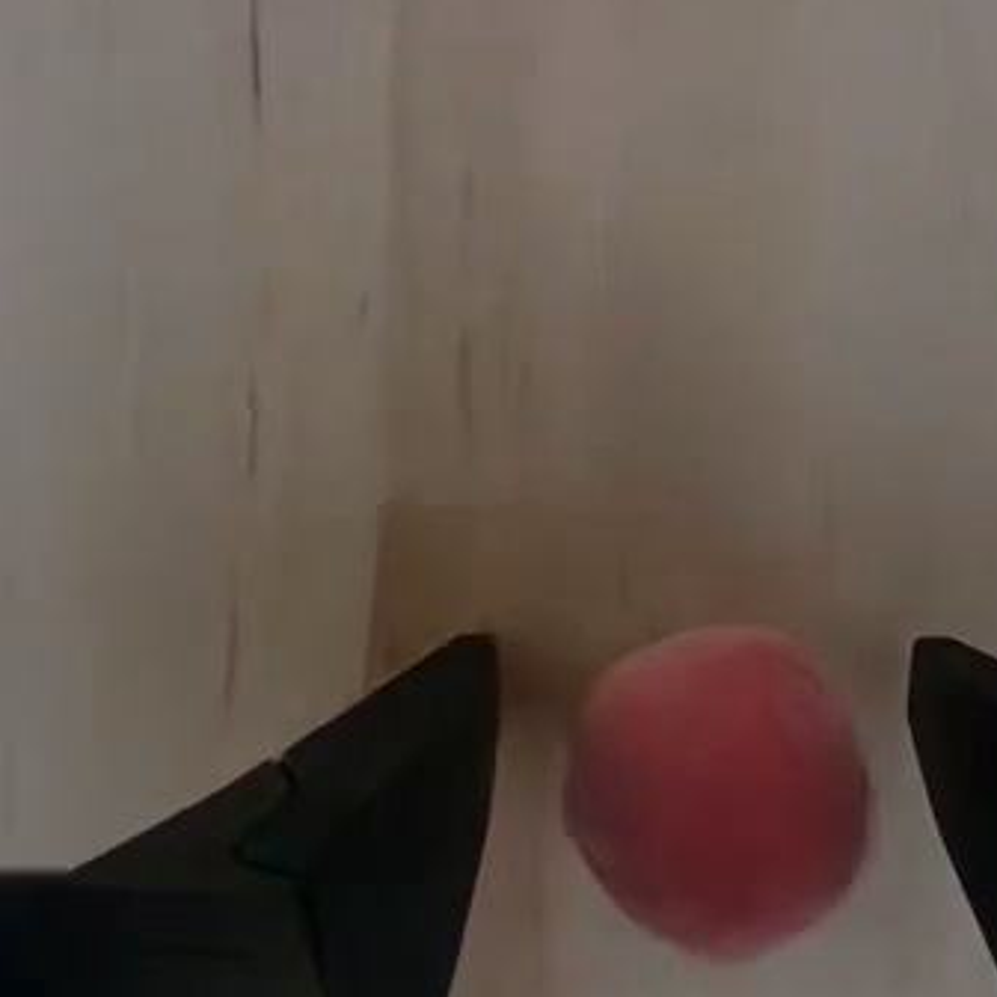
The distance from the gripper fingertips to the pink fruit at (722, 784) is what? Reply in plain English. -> It's 2.0cm.
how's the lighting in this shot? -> It's dim, with the whole image looking fairly dark.
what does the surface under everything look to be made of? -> Light-coloured wood
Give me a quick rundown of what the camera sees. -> A roundish, pinkish-red object sits between two dark gripper fingers near the bottom of the frame. Behind it is a pale wood-grain surface that is otherwise empty. The image is dim and a bit blurry.
